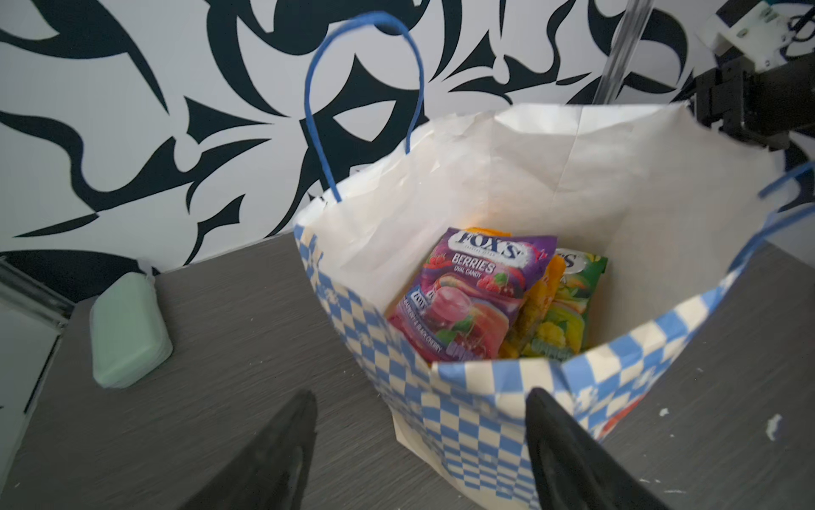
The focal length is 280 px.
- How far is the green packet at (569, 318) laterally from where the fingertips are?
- Right by 16.3 centimeters.
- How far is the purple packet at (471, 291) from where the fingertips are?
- About 19.0 centimeters.
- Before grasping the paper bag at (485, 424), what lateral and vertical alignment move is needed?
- Right by 3.6 centimeters; down by 5.8 centimeters.
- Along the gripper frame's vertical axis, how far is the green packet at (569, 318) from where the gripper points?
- Down by 11.2 centimeters.
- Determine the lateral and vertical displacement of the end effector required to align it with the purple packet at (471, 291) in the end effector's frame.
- Right by 5.5 centimeters; down by 7.5 centimeters.
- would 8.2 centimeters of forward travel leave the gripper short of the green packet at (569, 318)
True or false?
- True.
